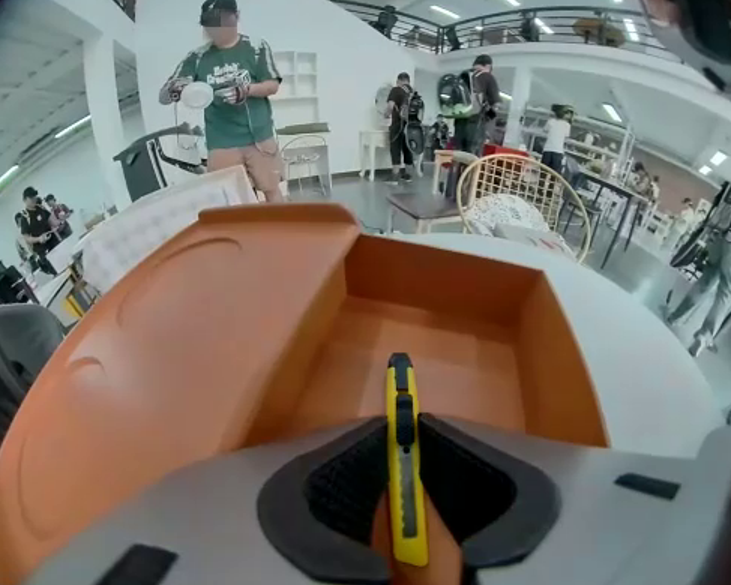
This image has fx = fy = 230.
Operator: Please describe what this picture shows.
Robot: The picture shows a gripper holding a yellow utility knife over an open orange box on a white table, with several people and pieces of furniture in the background.
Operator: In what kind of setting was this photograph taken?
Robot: The photograph was taken in a large, bright indoor space with white walls and an upper level behind a railing.
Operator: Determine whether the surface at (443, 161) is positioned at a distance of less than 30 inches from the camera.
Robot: no
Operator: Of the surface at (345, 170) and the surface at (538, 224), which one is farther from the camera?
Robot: the surface at (345, 170)
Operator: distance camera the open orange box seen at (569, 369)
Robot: 3.2 inches
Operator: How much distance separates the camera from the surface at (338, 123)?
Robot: 112.1 inches
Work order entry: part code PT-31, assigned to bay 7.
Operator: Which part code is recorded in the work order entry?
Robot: The recorded part code is PT-31.
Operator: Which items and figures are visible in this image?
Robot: A utility knife, an open box, a round table, chairs, gripper jaws and several people are visible.
